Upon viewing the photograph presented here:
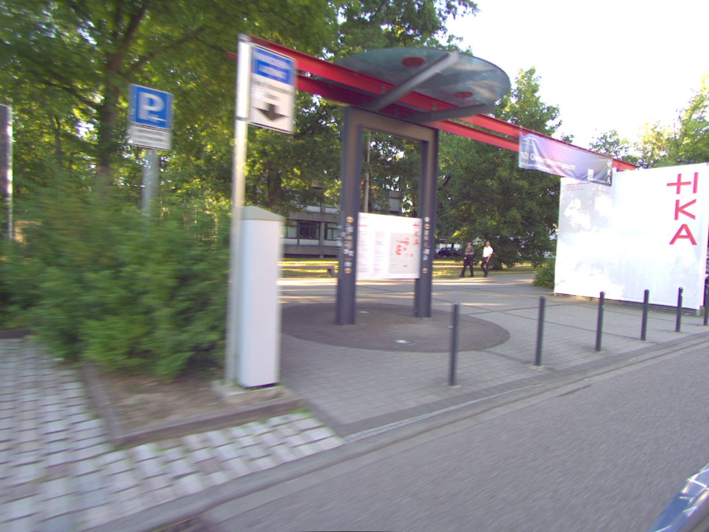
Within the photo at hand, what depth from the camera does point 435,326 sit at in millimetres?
8109

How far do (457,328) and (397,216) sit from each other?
2.38m

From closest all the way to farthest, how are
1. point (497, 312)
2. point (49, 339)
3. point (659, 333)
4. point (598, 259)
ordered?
point (49, 339)
point (659, 333)
point (497, 312)
point (598, 259)

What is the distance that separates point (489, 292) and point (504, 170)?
13256mm

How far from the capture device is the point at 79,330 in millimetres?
4749

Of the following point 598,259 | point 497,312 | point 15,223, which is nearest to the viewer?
point 15,223

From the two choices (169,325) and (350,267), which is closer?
(169,325)

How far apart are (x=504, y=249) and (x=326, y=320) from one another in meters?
21.7

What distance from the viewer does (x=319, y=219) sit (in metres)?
50.2

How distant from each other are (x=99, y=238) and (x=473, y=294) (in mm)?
10786

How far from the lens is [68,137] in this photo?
25.4 feet

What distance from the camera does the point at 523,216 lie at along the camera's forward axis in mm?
26225

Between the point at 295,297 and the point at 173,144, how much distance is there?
619cm

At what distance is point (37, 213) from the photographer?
605 cm

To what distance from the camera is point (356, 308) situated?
967cm

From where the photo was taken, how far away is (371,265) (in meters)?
8.43

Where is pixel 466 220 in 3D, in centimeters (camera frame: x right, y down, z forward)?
(822, -323, 3231)

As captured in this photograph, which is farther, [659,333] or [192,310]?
[659,333]

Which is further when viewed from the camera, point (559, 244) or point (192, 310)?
point (559, 244)

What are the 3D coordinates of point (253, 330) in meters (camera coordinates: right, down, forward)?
(-1.61, 0.99, 7.03)

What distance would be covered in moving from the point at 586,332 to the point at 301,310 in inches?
218

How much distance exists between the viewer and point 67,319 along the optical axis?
17.7 feet

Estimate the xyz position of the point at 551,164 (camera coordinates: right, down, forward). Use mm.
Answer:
(4910, -2441, 11010)
